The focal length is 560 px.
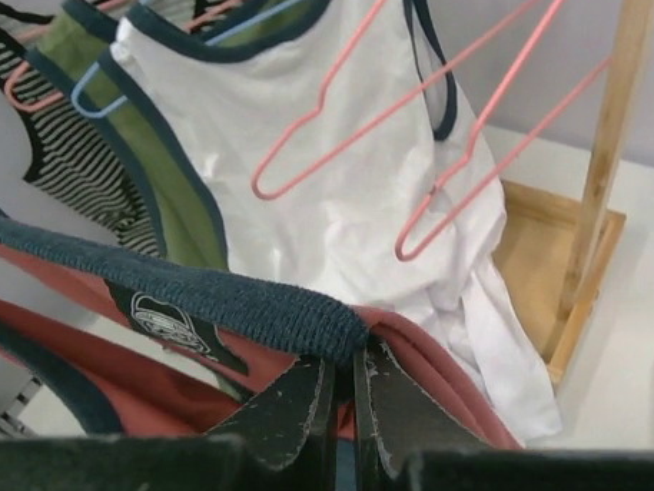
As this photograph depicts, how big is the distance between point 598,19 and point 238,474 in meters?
0.736

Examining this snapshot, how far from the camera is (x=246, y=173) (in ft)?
1.919

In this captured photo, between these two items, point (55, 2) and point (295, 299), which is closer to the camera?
point (295, 299)

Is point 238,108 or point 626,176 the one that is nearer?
point 238,108

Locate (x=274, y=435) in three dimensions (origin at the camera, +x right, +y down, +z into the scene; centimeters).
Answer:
(-0.7, 2.5, 7.4)

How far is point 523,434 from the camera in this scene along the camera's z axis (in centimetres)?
58.6

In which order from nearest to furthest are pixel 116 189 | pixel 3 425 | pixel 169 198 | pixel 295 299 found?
pixel 295 299, pixel 169 198, pixel 116 189, pixel 3 425

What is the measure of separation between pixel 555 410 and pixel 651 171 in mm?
381

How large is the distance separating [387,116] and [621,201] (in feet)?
1.219

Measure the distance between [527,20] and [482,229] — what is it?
0.903 ft

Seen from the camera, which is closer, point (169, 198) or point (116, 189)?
point (169, 198)

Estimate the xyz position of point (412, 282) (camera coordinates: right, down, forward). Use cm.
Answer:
(9.3, 4.0, 60.3)

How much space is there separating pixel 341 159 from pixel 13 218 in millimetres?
449

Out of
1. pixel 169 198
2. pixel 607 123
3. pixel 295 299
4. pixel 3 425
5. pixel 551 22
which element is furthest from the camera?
pixel 3 425

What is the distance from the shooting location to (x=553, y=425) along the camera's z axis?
0.576m

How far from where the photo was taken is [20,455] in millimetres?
35

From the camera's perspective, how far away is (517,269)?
703mm

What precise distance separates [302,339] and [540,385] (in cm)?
52.8

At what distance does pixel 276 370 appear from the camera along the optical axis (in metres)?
0.135

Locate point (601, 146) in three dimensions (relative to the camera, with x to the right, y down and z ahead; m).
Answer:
(0.207, -0.074, 0.409)

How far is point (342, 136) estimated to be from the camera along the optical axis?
23.52 inches

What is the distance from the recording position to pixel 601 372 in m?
0.614

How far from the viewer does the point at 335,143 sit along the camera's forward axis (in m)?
0.604
